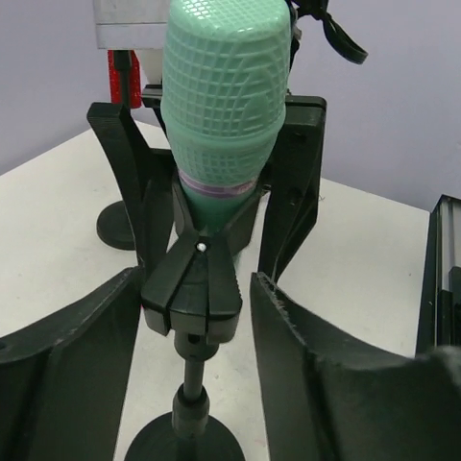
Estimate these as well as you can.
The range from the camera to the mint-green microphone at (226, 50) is 106 mm.
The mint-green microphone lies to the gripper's right.
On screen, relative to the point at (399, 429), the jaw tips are higher.
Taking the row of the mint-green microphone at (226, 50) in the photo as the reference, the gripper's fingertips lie below it.
